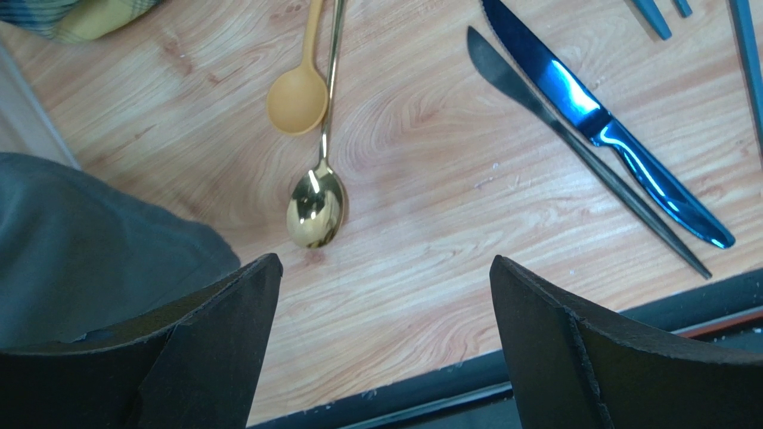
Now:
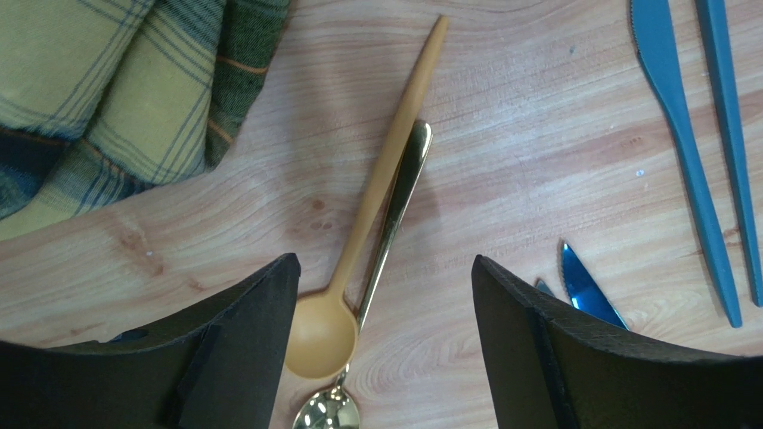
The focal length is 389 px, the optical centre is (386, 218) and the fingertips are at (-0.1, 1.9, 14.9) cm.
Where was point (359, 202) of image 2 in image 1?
out of view
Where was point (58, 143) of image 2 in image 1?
out of view
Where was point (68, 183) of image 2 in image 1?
out of view
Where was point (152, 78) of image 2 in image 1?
out of view
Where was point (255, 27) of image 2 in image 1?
out of view
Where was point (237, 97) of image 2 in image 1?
out of view
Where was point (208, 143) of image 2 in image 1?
out of view
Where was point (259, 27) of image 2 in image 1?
out of view
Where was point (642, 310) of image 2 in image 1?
[573, 45]
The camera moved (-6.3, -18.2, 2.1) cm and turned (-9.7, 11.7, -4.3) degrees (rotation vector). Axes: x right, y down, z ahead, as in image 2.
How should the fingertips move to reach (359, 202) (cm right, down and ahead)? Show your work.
In image 1: out of view, so can't triangulate
Depth by eye ≈ 17.8 cm
Right of the camera = (x − centre x) × depth ÷ focal length = (359 − 386) × 17.8 ÷ 389 = -1.2 cm
Down from the camera = (y − centre y) × depth ÷ focal length = (202 − 218) × 17.8 ÷ 389 = -0.7 cm
Offset = (right, down, depth) − fingertips = (-1.2, -0.7, 17.8) − (-0.1, 1.9, 14.9) = (-1.1, -2.6, 2.9) cm
If I closed now, would that point be between the fingertips? no
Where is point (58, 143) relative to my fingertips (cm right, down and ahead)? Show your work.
In image 1: out of view, so can't triangulate
Depth by eye ≈ 13.3 cm
Right of the camera ≈ -11.4 cm
Down from the camera ≈ -2.6 cm
Offset = (right, down, depth) − fingertips = (-11.4, -2.6, 13.3) − (-0.1, 1.9, 14.9) = (-11.3, -4.5, -1.6) cm
If I closed now, would that point be between the fingertips? no
